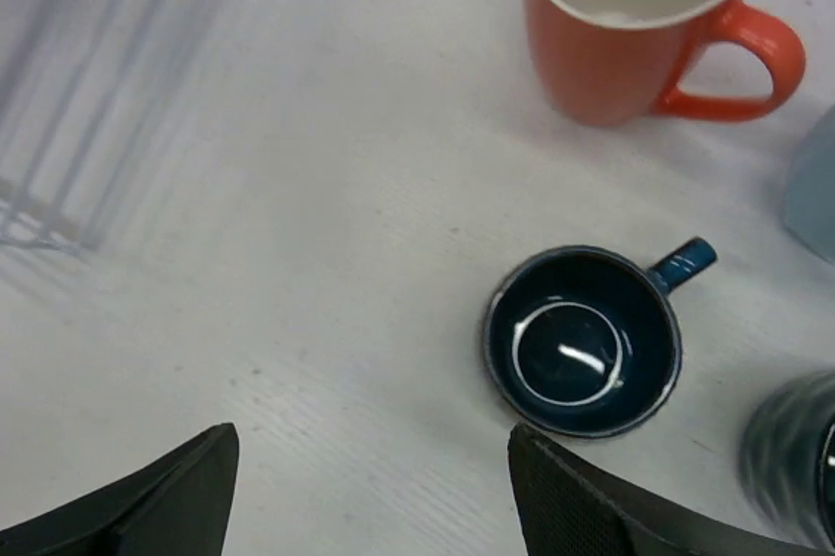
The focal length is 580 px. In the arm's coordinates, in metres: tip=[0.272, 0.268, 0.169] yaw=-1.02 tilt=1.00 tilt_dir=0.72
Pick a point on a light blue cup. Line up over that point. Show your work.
Light blue cup: at (810, 185)
Going straight down, the gripper lands at: (451, 421)
Gap right in the image ~ 0.151 m
Gap up in the image ~ 0.094 m
Image right, in the arm's axes = (cos(yaw), sin(yaw)) = (cos(-1.02), sin(-1.02)) = (0.523, -0.852)
Image up, in the arm's axes = (-sin(yaw), cos(yaw)) = (0.852, 0.523)
Move = gap right * image right + gap up * image up = 0.151 * (0.523, -0.852) + 0.094 * (0.852, 0.523) = (0.159, -0.079) m
Target = tip + move = (0.272, 0.268) + (0.159, -0.079) = (0.431, 0.189) m
Length of the move = sqrt(0.159**2 + (-0.079)**2) = 0.178 m
Lined up to begin with (within 0.02 m)? 0.178 >= 0.02, so no
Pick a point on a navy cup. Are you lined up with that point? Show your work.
Navy cup: at (580, 347)
Going straight down, the gripper lands at: (451, 421)
Gap right in the image ~ 0.064 m
Gap up in the image ~ 0.036 m
Image right, in the arm's axes = (cos(yaw), sin(yaw)) = (cos(-1.02), sin(-1.02)) = (0.523, -0.852)
Image up, in the arm's axes = (-sin(yaw), cos(yaw)) = (0.852, 0.523)
Move = gap right * image right + gap up * image up = 0.064 * (0.523, -0.852) + 0.036 * (0.852, 0.523) = (0.064, -0.036) m
Target = tip + move = (0.272, 0.268) + (0.064, -0.036) = (0.336, 0.232) m
Length of the move = sqrt(0.064**2 + (-0.036)**2) = 0.073 m
Lined up (within 0.02 m)? 0.073 >= 0.02, so no
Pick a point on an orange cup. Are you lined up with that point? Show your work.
Orange cup: at (610, 70)
Going straight down, the gripper lands at: (451, 421)
Gap right in the image ~ 0.073 m
Gap up in the image ~ 0.135 m
Image right, in the arm's axes = (cos(yaw), sin(yaw)) = (cos(-1.02), sin(-1.02)) = (0.523, -0.852)
Image up, in the arm's axes = (-sin(yaw), cos(yaw)) = (0.852, 0.523)
Move = gap right * image right + gap up * image up = 0.073 * (0.523, -0.852) + 0.135 * (0.852, 0.523) = (0.153, 0.008) m
Target = tip + move = (0.272, 0.268) + (0.153, 0.008) = (0.425, 0.276) m
Length of the move = sqrt(0.153**2 + 0.008**2) = 0.153 m
Lined up (within 0.02 m)? 0.153 >= 0.02, so no
